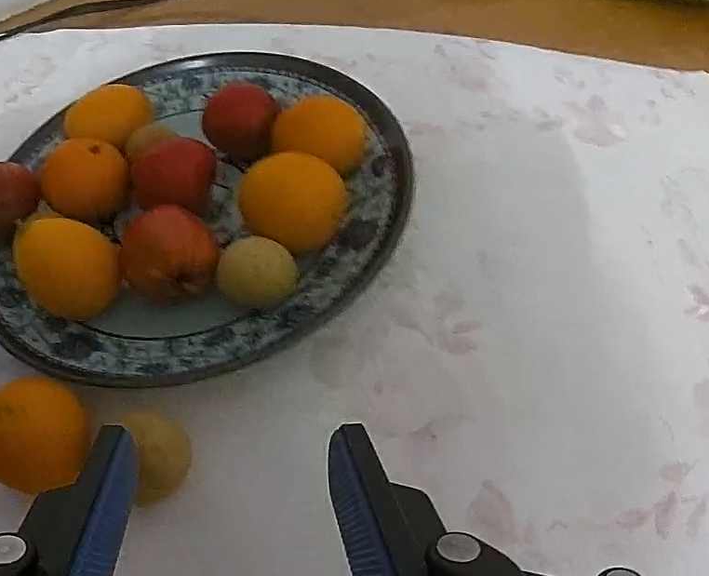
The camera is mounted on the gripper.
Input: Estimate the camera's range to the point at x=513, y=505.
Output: That's 15.0 cm.
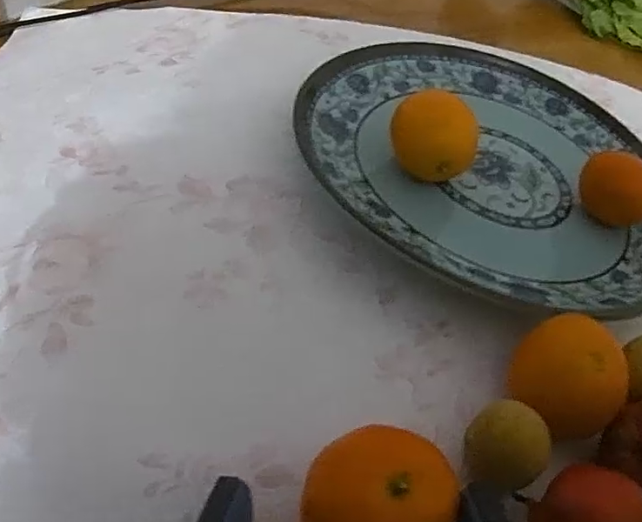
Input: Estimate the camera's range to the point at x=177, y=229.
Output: That's 17.8 cm.
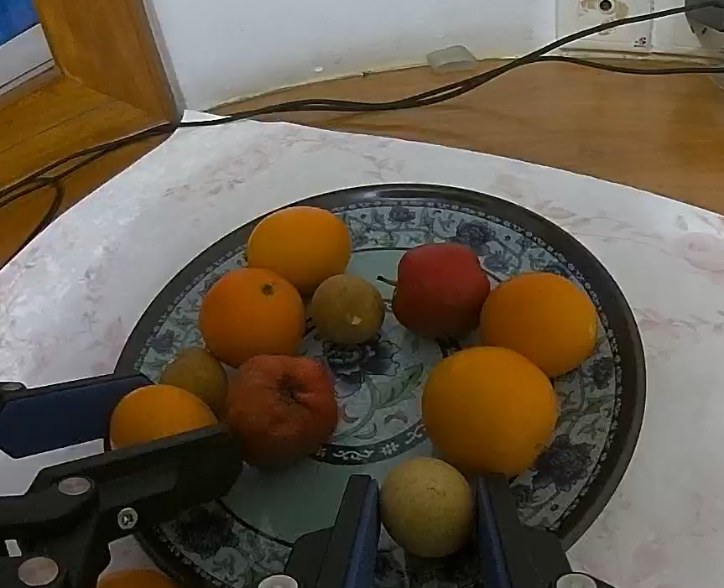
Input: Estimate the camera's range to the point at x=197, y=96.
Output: That's 42.2 cm.
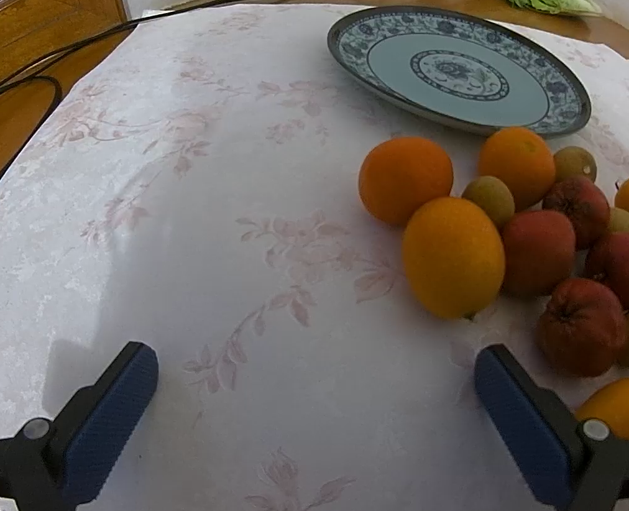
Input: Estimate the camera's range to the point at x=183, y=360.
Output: That's 11.5 cm.
